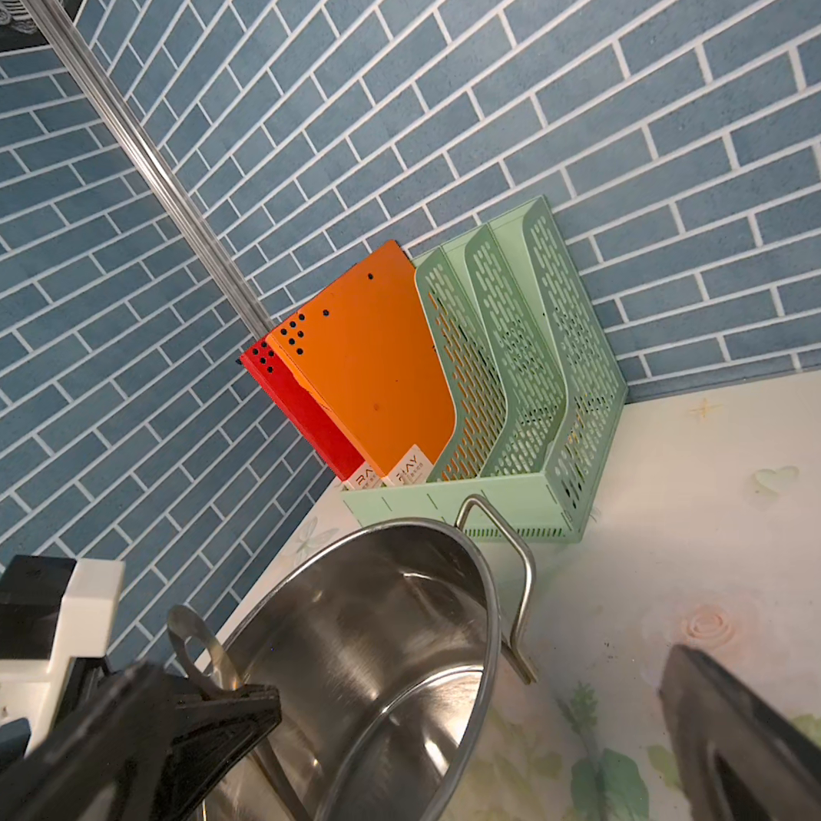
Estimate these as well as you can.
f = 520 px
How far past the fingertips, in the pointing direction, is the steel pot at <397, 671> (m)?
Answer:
0.256 meters
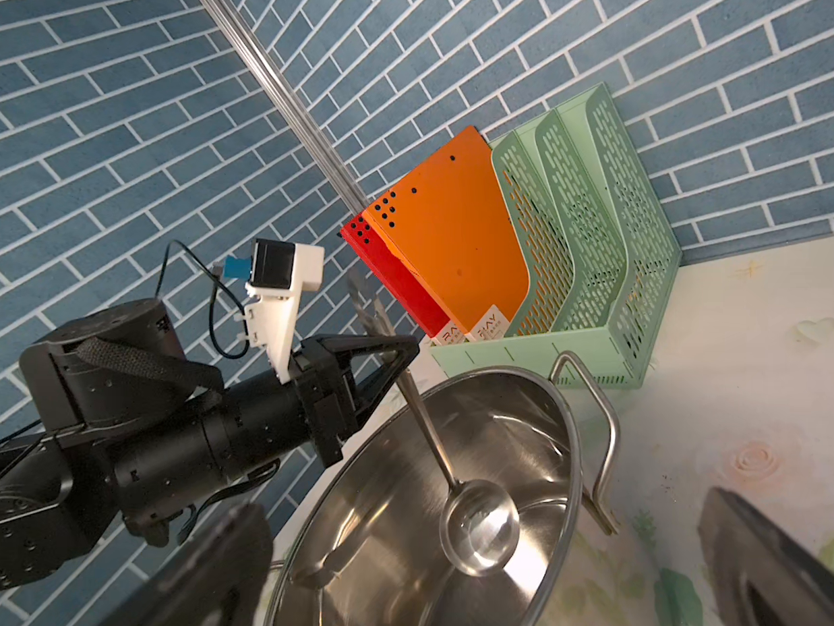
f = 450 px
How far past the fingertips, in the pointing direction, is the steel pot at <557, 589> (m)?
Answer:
0.087 meters
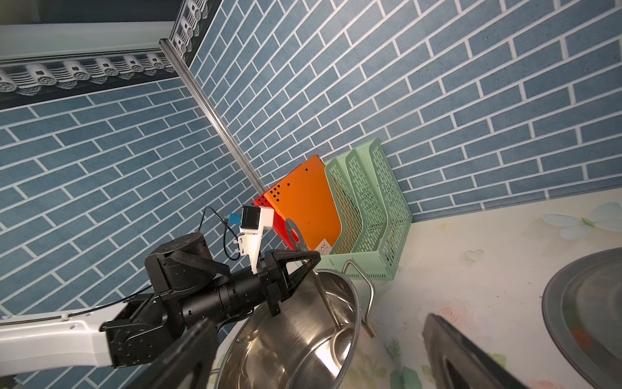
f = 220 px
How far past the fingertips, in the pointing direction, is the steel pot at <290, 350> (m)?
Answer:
0.209 meters
